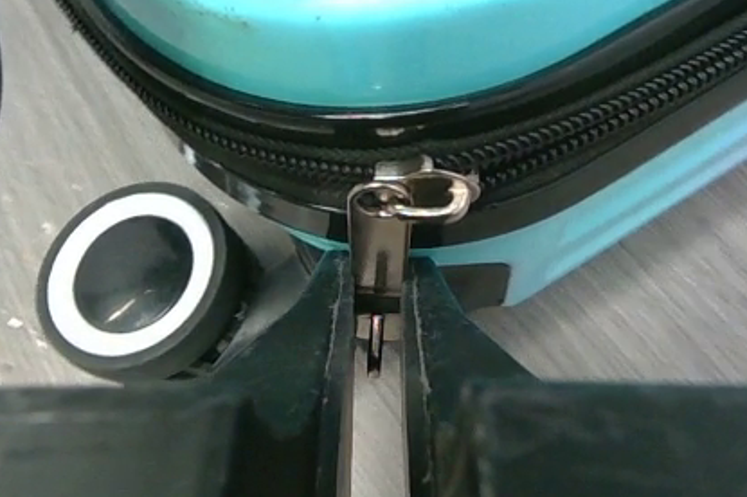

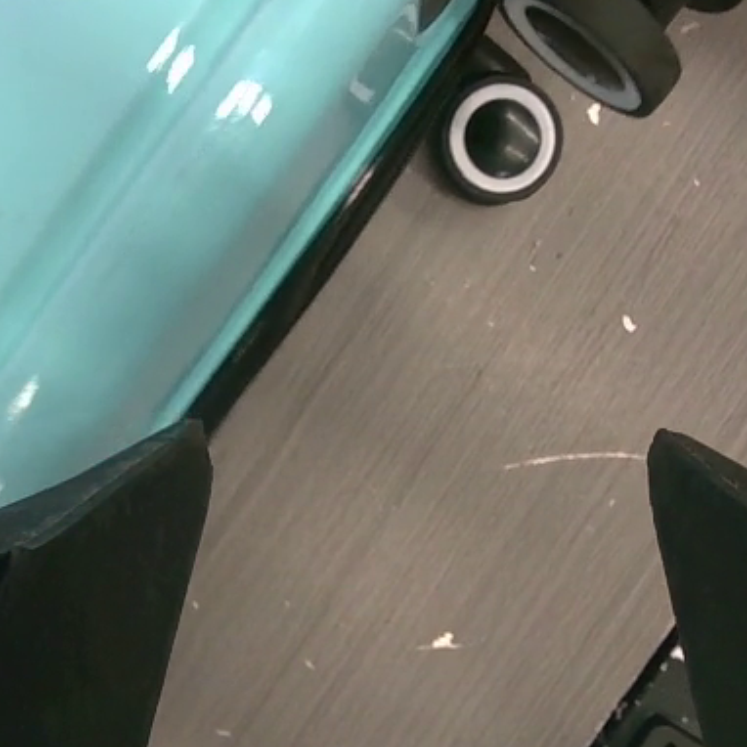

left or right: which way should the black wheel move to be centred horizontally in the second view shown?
left

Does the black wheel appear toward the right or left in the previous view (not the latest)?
left

